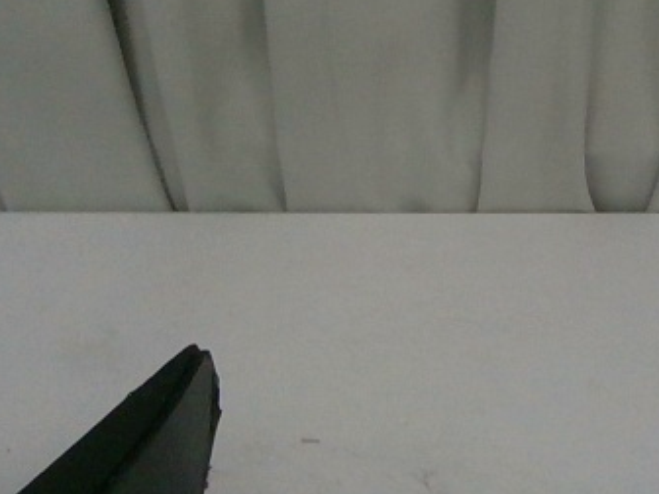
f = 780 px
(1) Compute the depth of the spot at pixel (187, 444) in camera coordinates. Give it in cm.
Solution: 9.4
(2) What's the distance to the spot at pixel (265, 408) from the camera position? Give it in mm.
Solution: 448
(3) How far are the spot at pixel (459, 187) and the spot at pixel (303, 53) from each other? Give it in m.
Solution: 0.156
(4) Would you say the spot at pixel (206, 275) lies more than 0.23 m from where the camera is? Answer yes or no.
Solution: Yes
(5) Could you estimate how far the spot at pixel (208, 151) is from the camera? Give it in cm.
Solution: 57.3
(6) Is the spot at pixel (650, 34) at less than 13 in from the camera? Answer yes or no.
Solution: No
